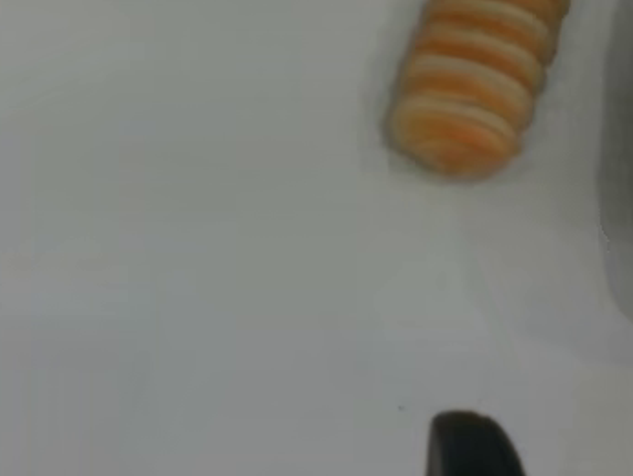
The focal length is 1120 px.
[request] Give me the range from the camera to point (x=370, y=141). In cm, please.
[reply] Around 53.1cm
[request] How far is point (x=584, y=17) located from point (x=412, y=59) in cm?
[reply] Around 10.6cm
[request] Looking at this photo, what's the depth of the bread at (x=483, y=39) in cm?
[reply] Around 51.4cm
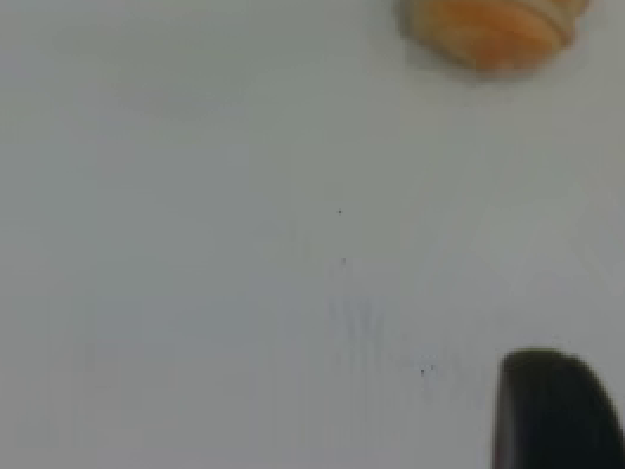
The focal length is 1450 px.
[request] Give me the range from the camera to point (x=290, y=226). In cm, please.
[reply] Around 50.0cm
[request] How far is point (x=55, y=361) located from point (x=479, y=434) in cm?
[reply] Around 14.1cm
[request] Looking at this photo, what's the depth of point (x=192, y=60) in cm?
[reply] Around 51.4cm
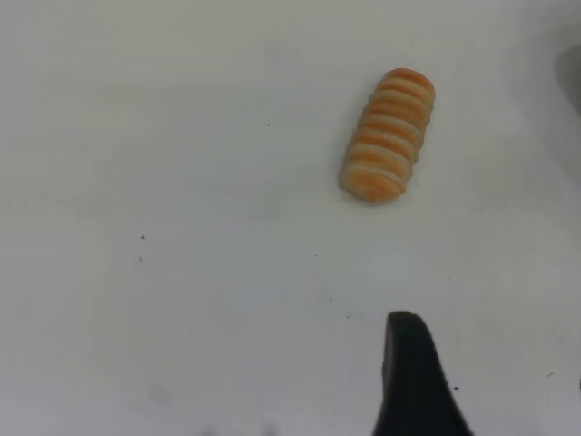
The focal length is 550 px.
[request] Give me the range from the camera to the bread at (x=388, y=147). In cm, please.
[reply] Around 50.8cm
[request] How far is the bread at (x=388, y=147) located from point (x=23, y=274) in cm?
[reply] Around 33.3cm
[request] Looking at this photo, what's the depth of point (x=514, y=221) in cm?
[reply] Around 53.9cm
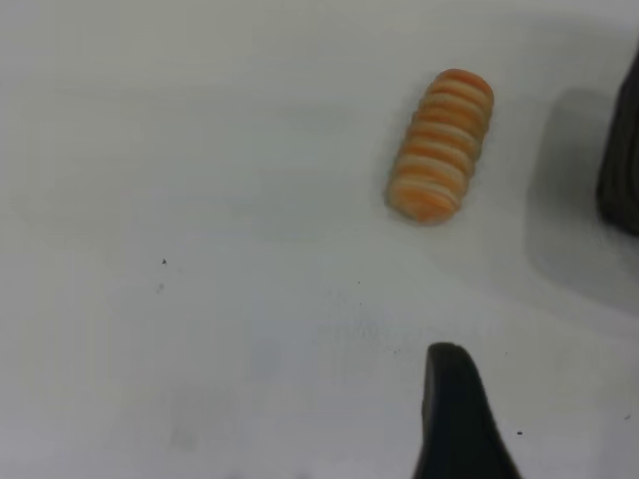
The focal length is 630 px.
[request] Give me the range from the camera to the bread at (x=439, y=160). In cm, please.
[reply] Around 50.7cm
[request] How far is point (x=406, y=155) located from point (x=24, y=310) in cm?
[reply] Around 31.7cm
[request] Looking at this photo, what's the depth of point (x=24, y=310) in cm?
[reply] Around 47.0cm
